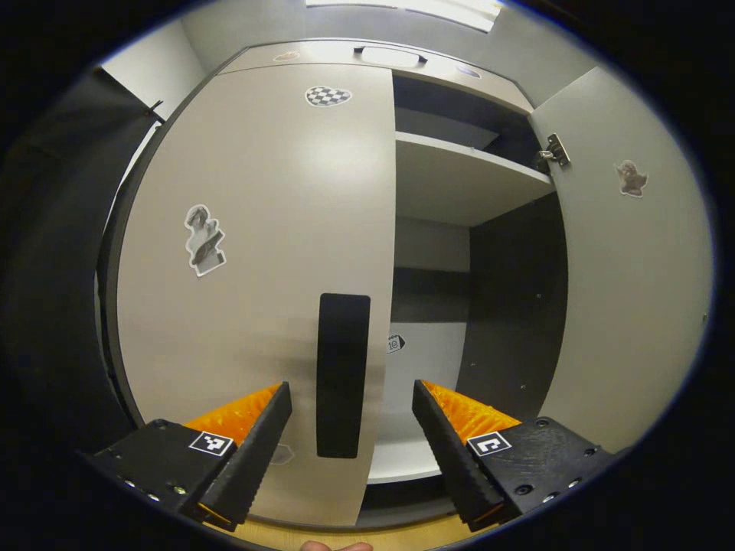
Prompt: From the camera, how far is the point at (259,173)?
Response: 158 mm

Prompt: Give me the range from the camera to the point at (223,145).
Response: 155 mm

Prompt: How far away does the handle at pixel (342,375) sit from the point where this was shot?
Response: 131 mm

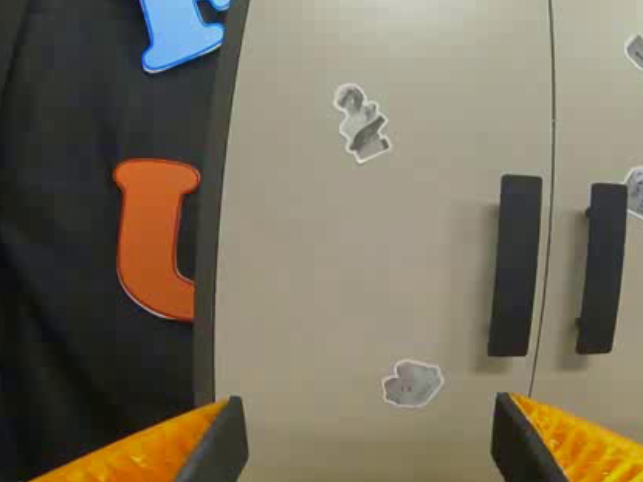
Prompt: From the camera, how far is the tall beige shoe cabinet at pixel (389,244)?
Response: 352 mm

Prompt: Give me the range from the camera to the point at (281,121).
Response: 348 mm

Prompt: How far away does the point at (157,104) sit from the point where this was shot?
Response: 798 mm

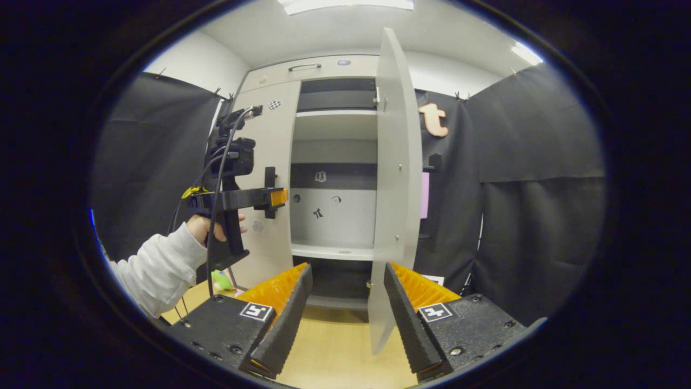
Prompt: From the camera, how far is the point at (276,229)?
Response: 451 mm

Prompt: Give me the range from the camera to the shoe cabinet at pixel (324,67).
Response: 407 mm

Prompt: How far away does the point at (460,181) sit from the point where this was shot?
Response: 909 mm

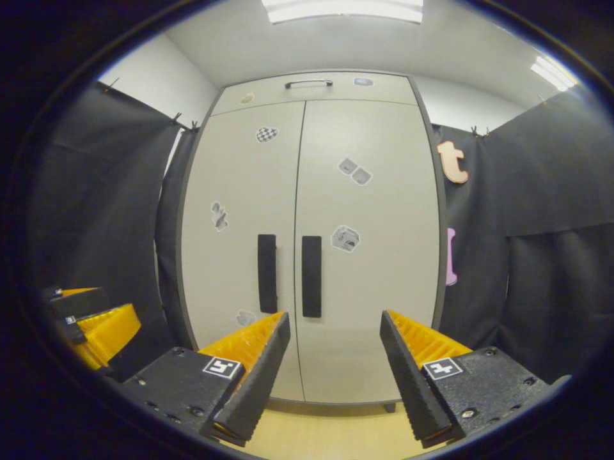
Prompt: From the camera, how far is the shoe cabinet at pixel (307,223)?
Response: 342 mm

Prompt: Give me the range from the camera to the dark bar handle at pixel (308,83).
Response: 380 mm

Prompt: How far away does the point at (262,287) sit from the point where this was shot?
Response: 313 mm

